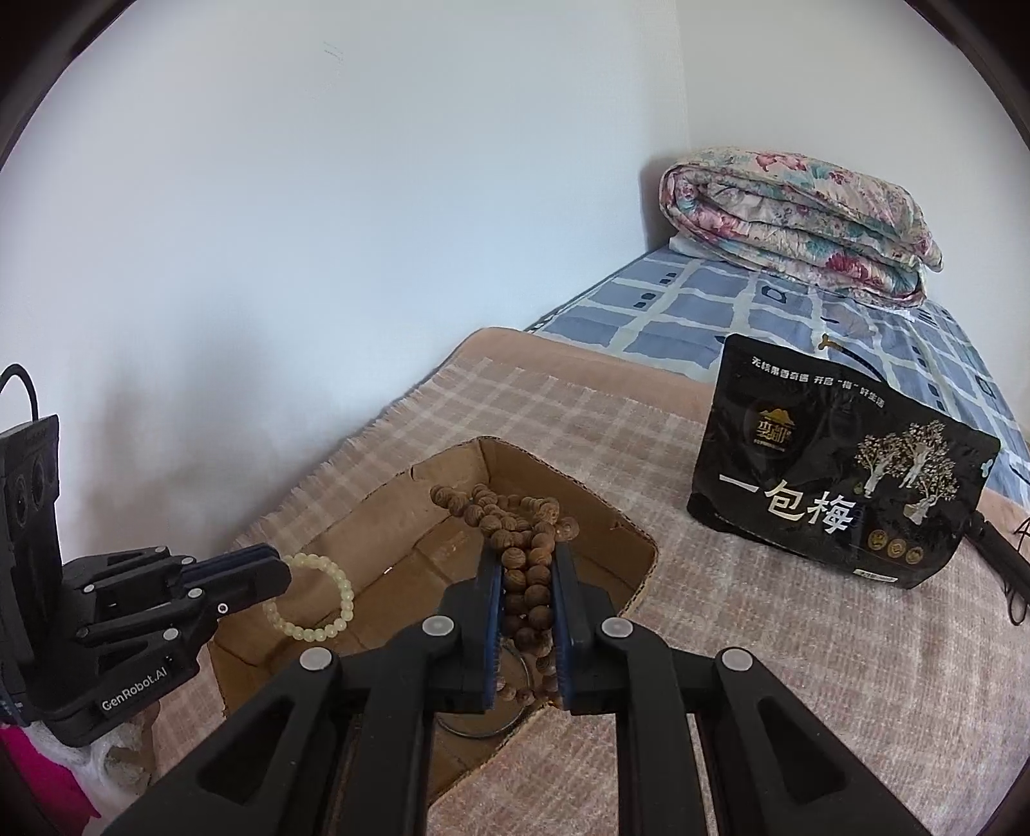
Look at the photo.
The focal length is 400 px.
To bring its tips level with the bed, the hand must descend 5.4 in.
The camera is 9.8 in above the bed.
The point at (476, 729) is 0.0 in above the bed.
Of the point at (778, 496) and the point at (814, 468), the point at (778, 496) is lower.
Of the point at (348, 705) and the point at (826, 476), the point at (348, 705) is higher.
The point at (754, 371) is 5.1 in above the bed.
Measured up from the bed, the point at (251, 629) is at 1.4 in.
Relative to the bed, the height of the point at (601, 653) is 6.6 in.
